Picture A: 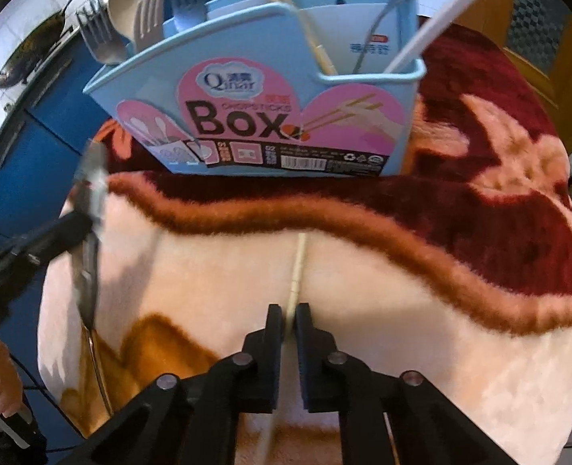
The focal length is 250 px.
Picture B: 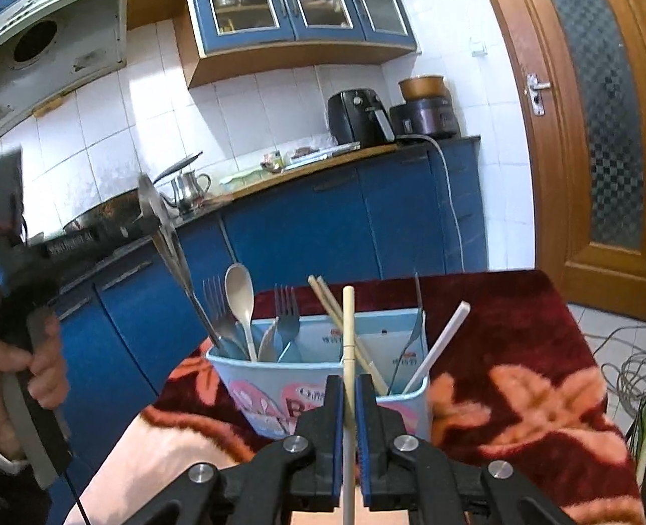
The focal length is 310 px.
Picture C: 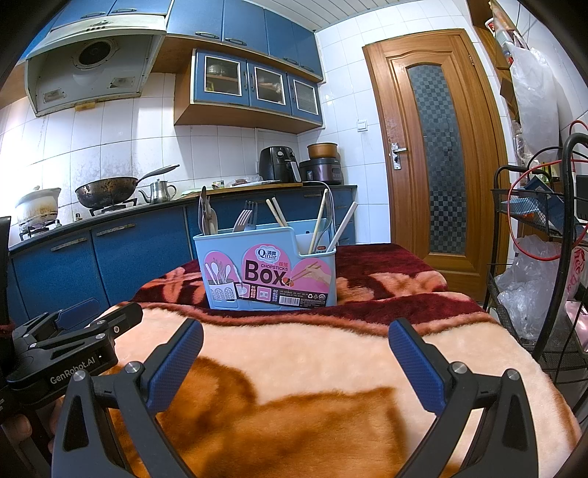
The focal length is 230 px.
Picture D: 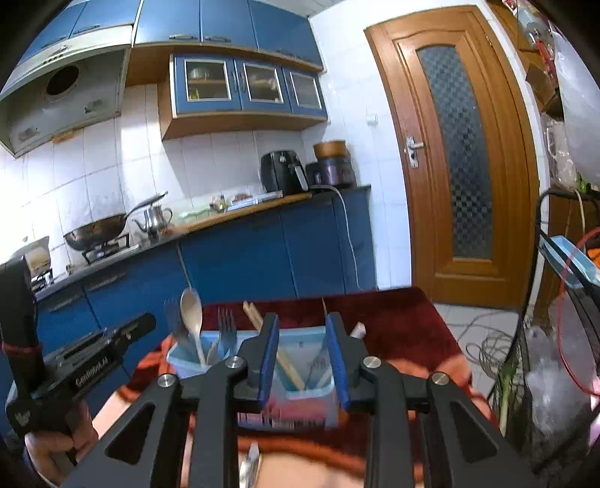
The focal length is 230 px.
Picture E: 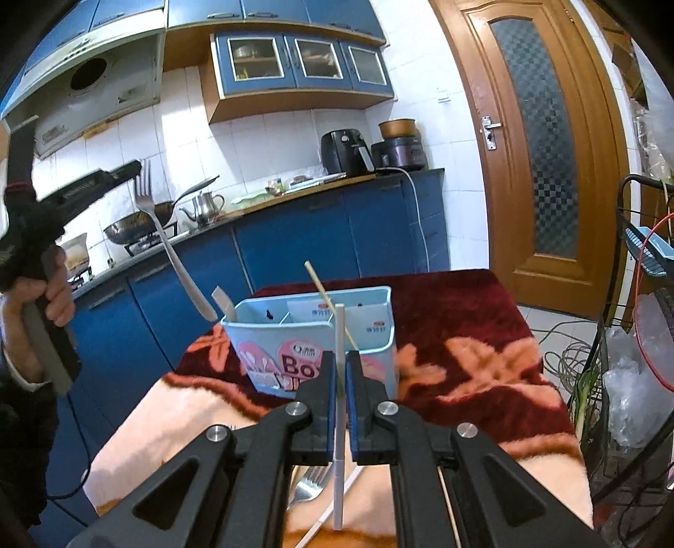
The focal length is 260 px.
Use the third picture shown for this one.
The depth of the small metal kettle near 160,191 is 103.6 cm.
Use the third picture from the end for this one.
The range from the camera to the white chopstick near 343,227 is 28.5 cm.
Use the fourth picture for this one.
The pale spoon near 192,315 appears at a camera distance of 27.2 cm.
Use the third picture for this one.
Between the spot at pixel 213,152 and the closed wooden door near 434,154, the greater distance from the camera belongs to the spot at pixel 213,152.
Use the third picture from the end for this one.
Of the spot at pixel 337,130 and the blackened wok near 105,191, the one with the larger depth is the spot at pixel 337,130.
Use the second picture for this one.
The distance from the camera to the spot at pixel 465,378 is 27.7 cm.
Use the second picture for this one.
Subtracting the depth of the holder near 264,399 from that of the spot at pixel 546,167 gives 74.6 cm.
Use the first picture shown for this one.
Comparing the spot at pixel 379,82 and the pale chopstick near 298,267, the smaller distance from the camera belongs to the spot at pixel 379,82.
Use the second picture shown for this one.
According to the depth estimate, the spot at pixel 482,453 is 18.9 cm from the camera.
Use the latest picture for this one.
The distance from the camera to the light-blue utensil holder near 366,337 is 29.6 cm.
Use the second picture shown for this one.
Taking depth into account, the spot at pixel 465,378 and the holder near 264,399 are 20.2 cm apart.
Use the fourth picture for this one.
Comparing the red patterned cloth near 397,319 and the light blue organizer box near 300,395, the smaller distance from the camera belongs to the light blue organizer box.
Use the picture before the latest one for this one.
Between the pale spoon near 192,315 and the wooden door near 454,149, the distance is 136.0 cm.
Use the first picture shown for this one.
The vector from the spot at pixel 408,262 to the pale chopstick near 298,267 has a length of 5.9 cm.
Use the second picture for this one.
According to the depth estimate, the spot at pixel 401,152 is 107.0 cm from the camera.
